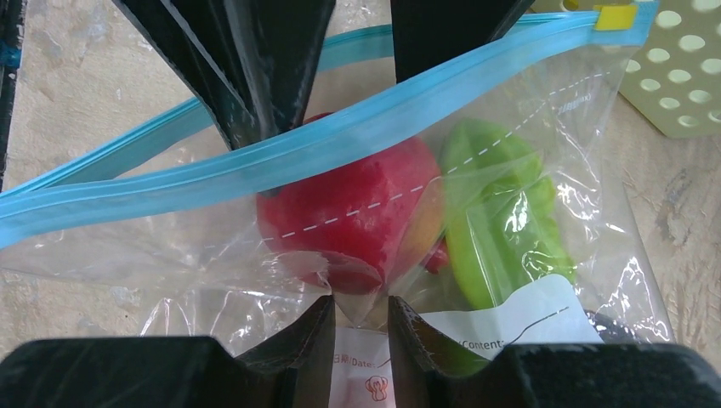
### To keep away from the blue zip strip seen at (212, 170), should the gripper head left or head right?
right

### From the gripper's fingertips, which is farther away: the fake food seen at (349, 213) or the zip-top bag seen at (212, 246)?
the zip-top bag

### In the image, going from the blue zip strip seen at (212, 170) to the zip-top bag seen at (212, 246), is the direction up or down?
down

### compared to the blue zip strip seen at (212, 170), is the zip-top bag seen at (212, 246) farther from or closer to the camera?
farther

